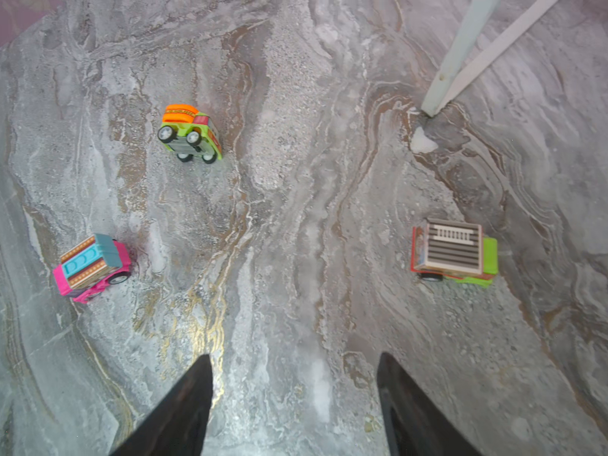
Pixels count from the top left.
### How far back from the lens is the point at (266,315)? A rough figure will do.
The distance between the lens and the point at (266,315) is 18 cm.

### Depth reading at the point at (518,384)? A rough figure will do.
From where the picture was taken, the point at (518,384) is about 16 cm away.

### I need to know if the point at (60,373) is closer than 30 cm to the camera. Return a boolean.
True

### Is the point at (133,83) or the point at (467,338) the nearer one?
From the camera's viewpoint, the closer of the point at (133,83) and the point at (467,338) is the point at (467,338).

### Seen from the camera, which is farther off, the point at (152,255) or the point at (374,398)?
Of the point at (152,255) and the point at (374,398), the camera is farther from the point at (152,255).

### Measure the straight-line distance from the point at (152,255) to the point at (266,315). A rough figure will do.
Measured in 3D, the distance from the point at (152,255) to the point at (266,315) is 10 cm.

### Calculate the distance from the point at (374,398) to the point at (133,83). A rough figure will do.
Measured in 3D, the distance from the point at (374,398) to the point at (133,83) is 32 cm.

